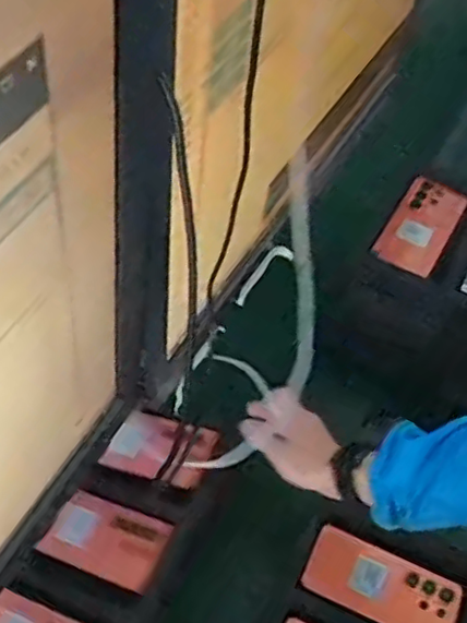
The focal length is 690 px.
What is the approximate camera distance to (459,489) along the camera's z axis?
526mm

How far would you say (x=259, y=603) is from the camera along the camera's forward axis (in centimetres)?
71.6

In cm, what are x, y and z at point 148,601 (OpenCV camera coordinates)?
(-8.7, 29.9, 70.0)

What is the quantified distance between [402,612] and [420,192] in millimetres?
500

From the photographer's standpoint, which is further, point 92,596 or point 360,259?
point 360,259

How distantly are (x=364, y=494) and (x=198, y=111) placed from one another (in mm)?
454

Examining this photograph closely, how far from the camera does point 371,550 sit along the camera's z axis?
75.0cm

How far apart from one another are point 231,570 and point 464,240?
1.534 ft

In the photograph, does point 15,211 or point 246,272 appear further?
point 246,272

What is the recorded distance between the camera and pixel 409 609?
715 mm

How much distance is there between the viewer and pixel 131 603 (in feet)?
2.287

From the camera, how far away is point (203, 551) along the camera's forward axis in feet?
2.405

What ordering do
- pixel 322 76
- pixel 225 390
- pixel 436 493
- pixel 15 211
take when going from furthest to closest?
pixel 322 76
pixel 225 390
pixel 436 493
pixel 15 211

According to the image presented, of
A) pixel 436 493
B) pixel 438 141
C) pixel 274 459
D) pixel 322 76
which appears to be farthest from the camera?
pixel 438 141

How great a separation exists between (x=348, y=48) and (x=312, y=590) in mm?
632

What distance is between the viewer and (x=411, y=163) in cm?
108.5

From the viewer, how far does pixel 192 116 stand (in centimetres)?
26.6

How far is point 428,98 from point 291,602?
0.708m

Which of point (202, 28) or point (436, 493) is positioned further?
point (436, 493)

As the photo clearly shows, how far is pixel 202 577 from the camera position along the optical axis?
72.1cm

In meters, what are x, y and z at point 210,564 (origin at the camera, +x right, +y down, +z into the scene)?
(-0.025, 0.272, 0.729)

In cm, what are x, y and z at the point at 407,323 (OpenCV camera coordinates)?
(20.5, 1.4, 80.1)

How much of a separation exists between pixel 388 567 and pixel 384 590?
0.081ft
